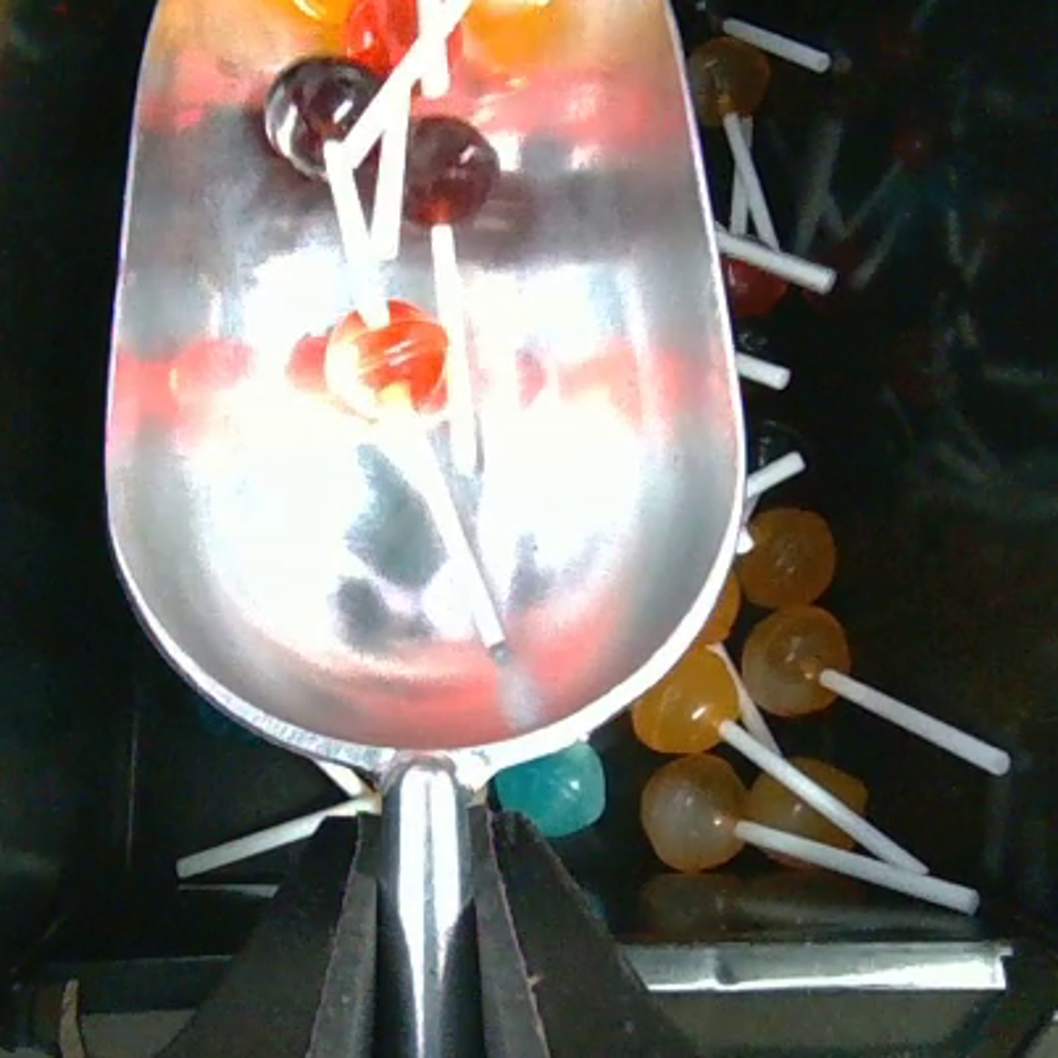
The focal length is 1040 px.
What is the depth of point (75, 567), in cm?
11.5
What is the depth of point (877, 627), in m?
0.13
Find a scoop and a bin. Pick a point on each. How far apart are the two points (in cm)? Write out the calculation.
Scoop: at (285, 561), depth ≈ 10.1 cm
Bin: at (1017, 409), depth ≈ 10.8 cm
Gap across the image ≈ 7.8 cm
Depth gap = 10.8 − 10.1 = 0.7 cm
Straight-line distance = √(gap across the image² + depth gap²) = √(7.8² + 0.7²) = 7.8 cm
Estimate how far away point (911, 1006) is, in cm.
10.2
